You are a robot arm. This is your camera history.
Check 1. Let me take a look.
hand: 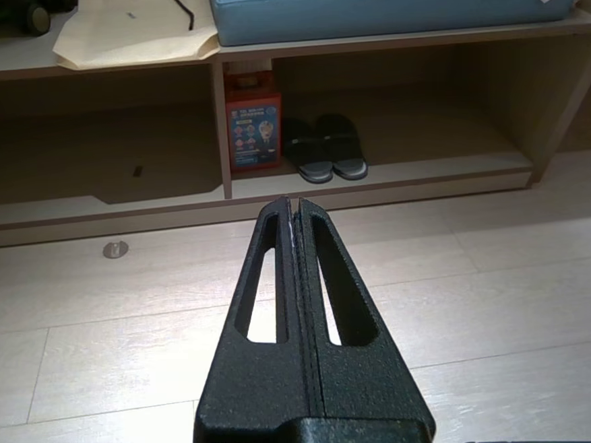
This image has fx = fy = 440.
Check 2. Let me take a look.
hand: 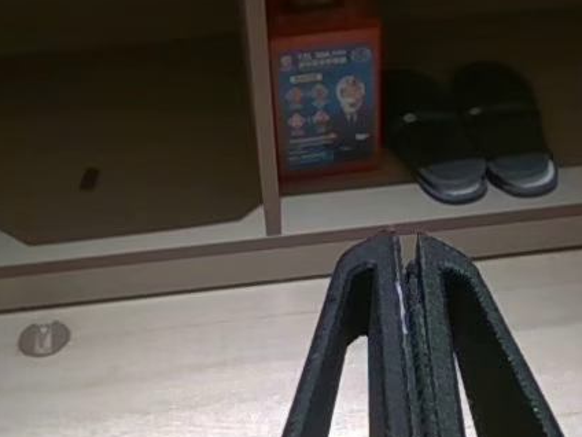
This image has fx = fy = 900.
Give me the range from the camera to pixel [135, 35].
140.1 cm
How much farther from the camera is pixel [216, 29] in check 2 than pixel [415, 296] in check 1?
46.0 cm
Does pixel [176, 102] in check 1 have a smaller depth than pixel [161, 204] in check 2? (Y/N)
N
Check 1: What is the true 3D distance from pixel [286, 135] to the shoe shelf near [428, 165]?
37.7 cm
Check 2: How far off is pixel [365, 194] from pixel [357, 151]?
5.5 cm
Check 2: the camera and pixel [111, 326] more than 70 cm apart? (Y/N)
Y
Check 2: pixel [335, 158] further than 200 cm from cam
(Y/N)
N
